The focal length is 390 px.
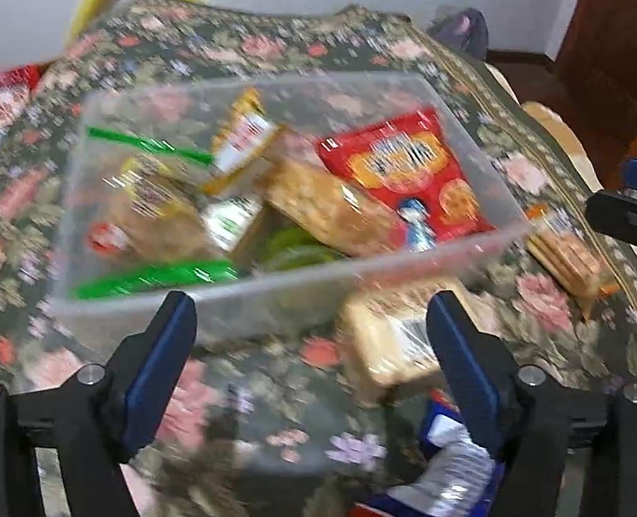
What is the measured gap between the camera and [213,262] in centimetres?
19.7

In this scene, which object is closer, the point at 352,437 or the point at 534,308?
the point at 352,437

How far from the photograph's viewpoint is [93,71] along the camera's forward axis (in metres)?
0.362

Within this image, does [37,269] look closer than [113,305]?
No

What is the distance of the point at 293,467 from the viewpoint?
18.3cm

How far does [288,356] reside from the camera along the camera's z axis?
0.720ft

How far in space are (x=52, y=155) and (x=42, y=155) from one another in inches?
1.15

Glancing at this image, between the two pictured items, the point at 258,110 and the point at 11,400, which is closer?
the point at 11,400

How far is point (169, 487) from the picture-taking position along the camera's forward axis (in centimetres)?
17.0

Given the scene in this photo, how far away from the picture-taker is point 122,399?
0.235 ft

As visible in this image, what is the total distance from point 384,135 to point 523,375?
0.217 meters

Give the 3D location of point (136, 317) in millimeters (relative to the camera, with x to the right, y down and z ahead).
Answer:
(-81, 29, 160)

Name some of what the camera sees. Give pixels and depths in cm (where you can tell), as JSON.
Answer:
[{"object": "bed", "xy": [249, 420], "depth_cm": 19.6}, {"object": "clear tub", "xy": [439, 259]}]

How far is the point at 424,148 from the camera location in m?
0.250

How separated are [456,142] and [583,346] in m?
0.182

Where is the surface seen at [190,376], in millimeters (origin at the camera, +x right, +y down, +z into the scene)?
(-71, 69, 207)

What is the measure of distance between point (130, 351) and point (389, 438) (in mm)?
157

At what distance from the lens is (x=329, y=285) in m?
0.184
